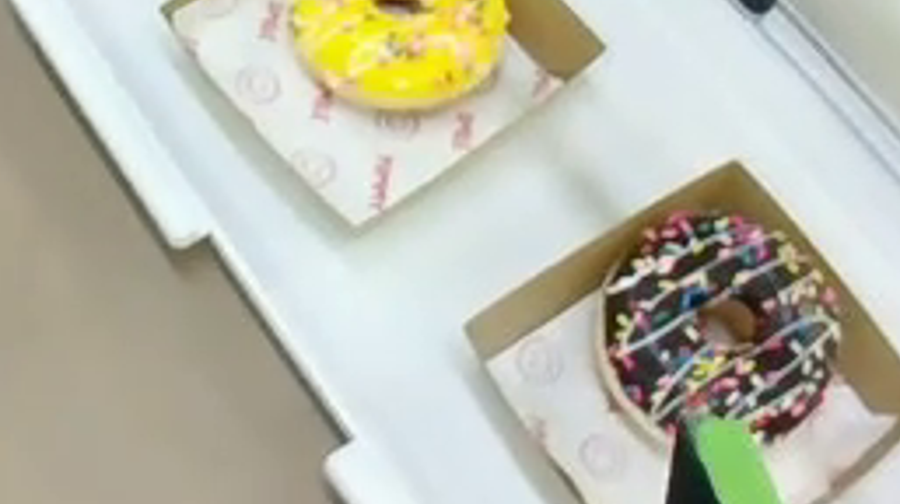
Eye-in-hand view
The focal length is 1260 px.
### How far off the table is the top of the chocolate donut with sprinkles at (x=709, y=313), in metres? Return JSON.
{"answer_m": 0.045}

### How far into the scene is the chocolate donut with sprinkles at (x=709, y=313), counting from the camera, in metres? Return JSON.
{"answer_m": 0.455}

